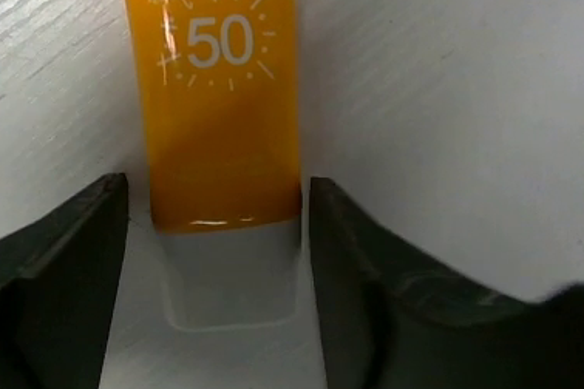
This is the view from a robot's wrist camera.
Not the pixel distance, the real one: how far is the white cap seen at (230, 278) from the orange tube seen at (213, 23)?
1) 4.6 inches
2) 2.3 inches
2
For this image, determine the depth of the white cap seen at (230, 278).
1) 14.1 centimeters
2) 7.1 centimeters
1
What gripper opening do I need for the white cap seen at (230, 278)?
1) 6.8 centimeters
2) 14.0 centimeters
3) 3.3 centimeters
3
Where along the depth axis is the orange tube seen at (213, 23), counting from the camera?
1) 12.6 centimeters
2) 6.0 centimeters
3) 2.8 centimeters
1
